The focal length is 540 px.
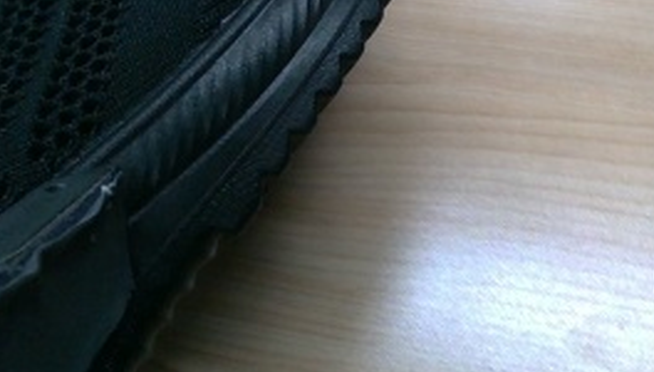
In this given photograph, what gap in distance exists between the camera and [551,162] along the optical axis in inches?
7.34

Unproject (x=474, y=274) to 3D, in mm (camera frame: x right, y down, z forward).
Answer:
(47, 28, 172)

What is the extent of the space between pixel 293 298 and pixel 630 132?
0.132 metres

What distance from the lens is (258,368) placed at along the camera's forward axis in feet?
0.554

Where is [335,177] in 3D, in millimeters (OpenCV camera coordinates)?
(3, -3, 197)

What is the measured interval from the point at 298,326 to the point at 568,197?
0.326 ft

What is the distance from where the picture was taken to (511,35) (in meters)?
0.217

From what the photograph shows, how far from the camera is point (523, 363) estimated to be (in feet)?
0.516

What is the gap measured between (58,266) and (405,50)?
0.181 m

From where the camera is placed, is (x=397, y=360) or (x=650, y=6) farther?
(x=650, y=6)

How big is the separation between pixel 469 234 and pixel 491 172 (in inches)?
1.00

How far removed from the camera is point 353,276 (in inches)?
7.00

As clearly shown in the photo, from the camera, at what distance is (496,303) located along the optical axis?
0.546 feet

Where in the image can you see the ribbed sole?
(278, 105)

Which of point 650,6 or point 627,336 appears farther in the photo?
point 650,6

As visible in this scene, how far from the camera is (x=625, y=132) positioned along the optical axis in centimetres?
18.7

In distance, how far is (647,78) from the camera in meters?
0.197
